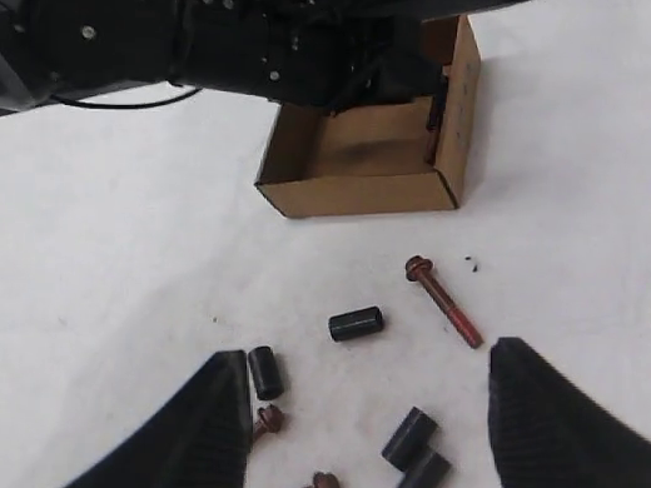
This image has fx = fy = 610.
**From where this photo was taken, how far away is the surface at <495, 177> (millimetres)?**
410 mm or so.

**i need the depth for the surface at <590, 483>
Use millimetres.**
74 mm or so.

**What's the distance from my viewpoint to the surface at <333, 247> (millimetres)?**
444 mm from the camera.

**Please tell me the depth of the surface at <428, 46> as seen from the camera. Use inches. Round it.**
I'd say 19 in.

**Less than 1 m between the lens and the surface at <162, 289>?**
yes

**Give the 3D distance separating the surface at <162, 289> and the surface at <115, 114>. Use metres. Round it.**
0.24 m or so.

